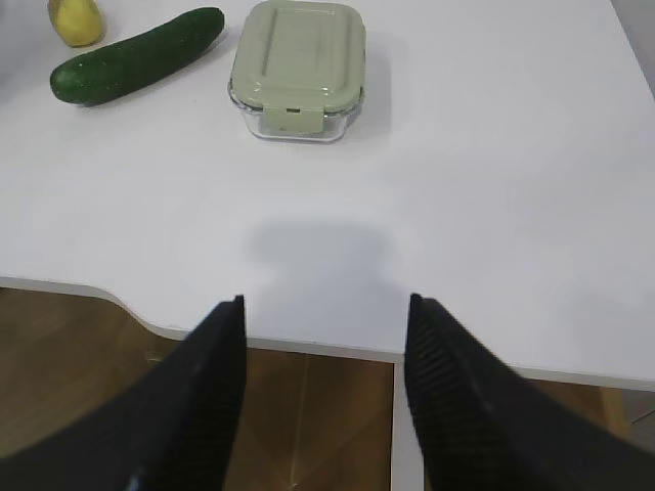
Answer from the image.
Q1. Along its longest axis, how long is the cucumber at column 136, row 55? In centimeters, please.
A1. 16.7

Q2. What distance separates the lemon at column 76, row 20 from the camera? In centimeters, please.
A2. 46.7

